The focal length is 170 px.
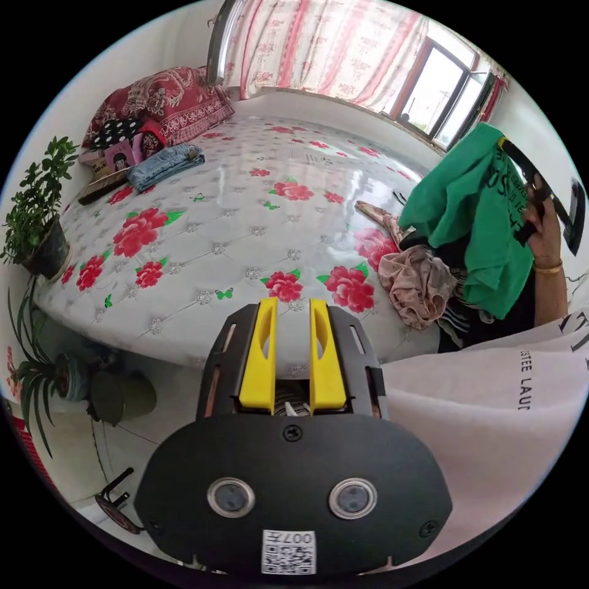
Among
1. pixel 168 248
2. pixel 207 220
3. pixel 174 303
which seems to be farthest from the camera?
pixel 207 220

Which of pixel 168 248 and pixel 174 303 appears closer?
pixel 174 303

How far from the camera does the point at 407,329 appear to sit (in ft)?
1.440

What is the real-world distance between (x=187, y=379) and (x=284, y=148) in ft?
5.606

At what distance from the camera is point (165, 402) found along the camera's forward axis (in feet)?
2.926

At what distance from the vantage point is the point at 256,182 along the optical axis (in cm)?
61.1

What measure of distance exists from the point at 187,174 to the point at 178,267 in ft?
1.842

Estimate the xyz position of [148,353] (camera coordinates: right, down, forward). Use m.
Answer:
(-0.345, 0.128, 0.299)

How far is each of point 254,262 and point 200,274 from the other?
14.4cm

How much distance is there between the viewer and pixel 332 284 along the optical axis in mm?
457

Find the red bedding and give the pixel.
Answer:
[165, 101]

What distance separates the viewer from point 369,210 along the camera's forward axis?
64.8 cm

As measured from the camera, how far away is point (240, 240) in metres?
0.463

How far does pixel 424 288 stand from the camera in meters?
0.420

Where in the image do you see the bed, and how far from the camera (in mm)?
[245, 215], 514 mm

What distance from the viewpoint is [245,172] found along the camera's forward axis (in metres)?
0.641

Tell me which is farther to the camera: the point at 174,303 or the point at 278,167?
the point at 278,167

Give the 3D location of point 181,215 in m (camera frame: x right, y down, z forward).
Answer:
(-0.385, -0.278, 0.464)

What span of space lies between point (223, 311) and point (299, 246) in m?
0.285
